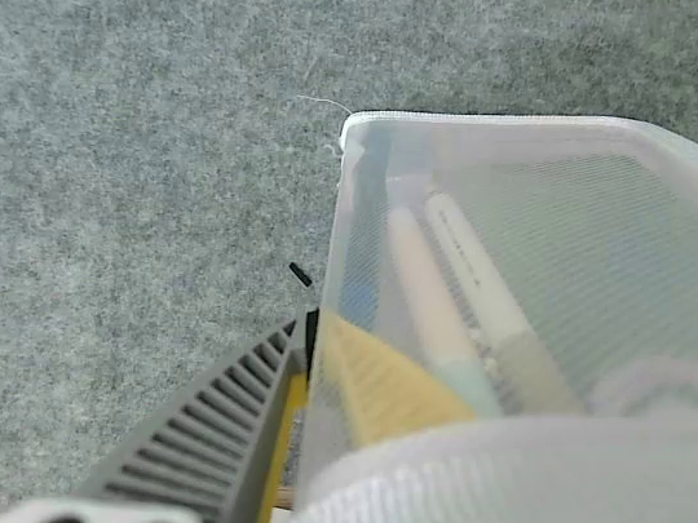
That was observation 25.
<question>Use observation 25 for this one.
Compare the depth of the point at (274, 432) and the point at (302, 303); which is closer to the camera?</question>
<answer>the point at (274, 432)</answer>
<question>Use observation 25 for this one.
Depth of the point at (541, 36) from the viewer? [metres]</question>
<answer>about 0.253 meters</answer>
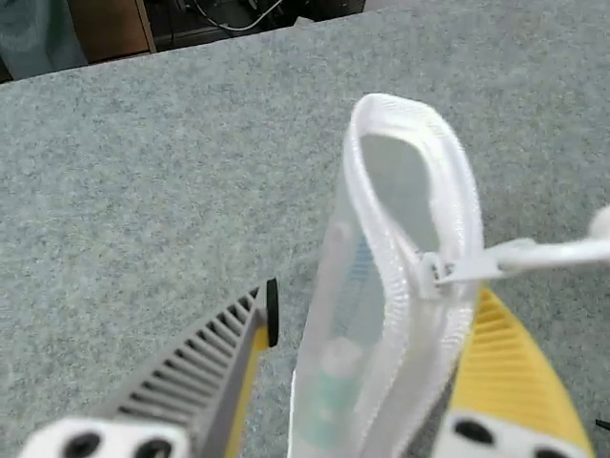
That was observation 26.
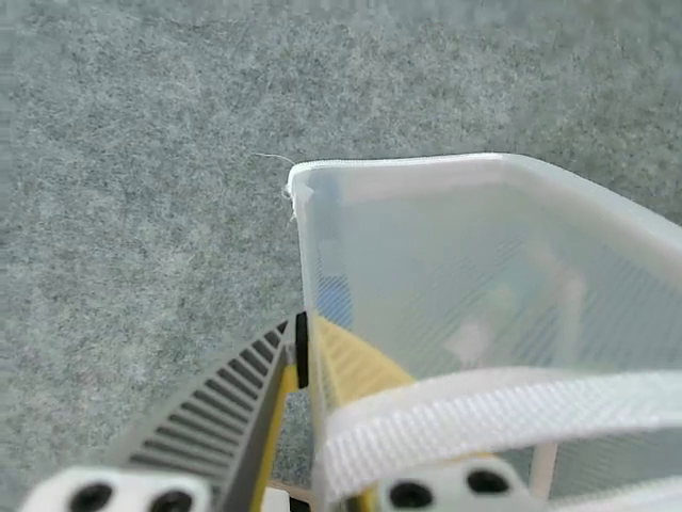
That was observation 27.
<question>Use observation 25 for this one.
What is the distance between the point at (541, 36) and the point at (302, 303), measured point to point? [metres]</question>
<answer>about 0.157 meters</answer>
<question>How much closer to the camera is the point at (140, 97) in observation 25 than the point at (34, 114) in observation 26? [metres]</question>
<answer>0.173 meters</answer>
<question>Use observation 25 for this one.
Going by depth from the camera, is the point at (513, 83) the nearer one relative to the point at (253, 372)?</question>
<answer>no</answer>
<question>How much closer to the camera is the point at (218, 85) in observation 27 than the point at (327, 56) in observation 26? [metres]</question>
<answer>0.231 meters</answer>
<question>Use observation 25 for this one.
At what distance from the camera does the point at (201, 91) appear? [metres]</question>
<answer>about 0.246 meters</answer>
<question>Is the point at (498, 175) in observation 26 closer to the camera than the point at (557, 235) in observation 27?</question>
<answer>no</answer>
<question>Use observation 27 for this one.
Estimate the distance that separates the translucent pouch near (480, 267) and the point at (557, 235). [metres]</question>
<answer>about 0.034 meters</answer>
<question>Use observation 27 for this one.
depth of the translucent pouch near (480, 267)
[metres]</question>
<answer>about 0.216 meters</answer>
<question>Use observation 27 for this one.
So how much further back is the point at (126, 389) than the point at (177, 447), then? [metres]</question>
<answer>about 0.186 meters</answer>
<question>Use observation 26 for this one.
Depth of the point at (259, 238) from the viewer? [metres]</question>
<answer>about 0.367 meters</answer>
